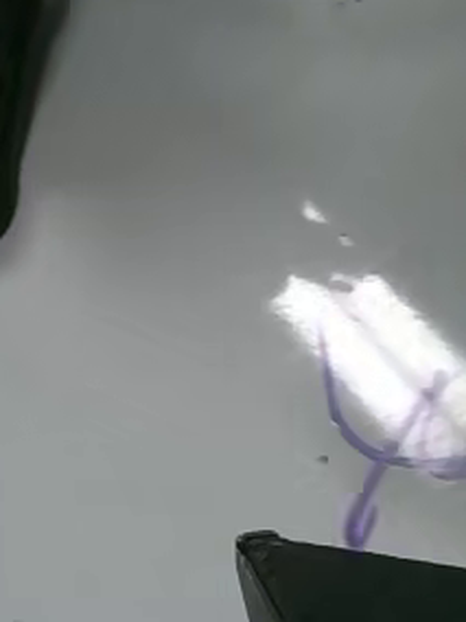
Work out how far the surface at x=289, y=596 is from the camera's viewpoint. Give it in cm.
8.3 cm or so.
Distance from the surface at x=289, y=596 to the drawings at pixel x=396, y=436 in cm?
Best guess: 6.4 cm.
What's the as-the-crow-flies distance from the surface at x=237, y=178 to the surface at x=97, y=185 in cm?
Straight line: 3.6 cm.
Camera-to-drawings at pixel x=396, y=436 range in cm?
It's 14.2 cm away.
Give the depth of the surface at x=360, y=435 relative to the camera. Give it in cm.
I'd say 14.6 cm.
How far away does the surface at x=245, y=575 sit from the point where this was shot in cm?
Around 9.6 cm.
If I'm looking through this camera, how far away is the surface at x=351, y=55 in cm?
Approximately 15.7 cm.
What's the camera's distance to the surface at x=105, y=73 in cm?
Depth: 19.2 cm.
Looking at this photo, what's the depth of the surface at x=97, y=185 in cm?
It's 18.7 cm away.
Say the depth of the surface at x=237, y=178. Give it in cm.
It's about 16.8 cm away.
